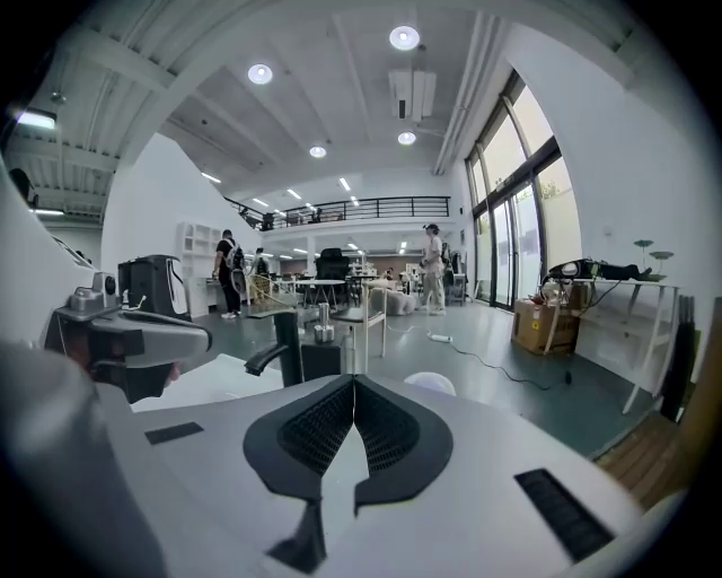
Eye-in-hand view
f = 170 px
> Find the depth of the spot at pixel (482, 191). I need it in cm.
Approx. 363.2 centimeters.
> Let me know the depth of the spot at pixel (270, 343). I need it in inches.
Approx. 66.8 inches.
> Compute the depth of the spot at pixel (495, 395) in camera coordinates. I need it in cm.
Approx. 79.1 centimeters.
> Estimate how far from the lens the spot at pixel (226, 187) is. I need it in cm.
Approx. 586.5 centimeters.
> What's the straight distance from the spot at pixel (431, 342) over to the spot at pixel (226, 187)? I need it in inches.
Approx. 373.9 inches.
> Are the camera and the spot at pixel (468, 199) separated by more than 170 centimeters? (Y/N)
Y.
